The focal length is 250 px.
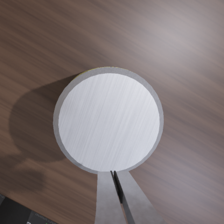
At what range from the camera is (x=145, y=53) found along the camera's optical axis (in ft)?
0.88

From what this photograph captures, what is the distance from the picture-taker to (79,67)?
26.2 centimetres

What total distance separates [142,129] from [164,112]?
12.2cm

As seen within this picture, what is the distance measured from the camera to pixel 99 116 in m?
0.16

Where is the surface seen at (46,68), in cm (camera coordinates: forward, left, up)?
(25.8, 6.9, 4.6)

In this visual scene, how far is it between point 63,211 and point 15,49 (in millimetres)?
193

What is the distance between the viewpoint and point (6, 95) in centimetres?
25.7

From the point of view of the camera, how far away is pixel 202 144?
29.2 centimetres

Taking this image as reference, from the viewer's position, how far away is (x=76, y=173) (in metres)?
0.28

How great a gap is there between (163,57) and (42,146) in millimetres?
163

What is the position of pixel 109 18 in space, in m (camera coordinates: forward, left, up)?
(0.258, 0.003, 0.097)

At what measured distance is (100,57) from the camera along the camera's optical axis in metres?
0.26

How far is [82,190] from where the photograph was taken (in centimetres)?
28.5
